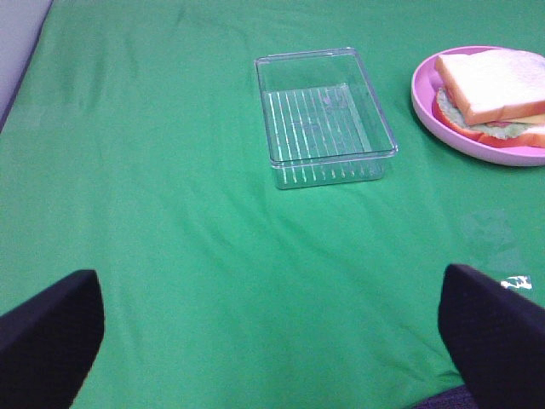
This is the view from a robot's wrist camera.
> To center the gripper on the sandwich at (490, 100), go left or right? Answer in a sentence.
The sandwich at (490, 100) lies to the gripper's right.
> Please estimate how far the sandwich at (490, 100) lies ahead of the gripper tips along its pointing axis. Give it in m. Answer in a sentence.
Along where the gripper points, the separation between its tips and the sandwich at (490, 100) is 0.367 metres.
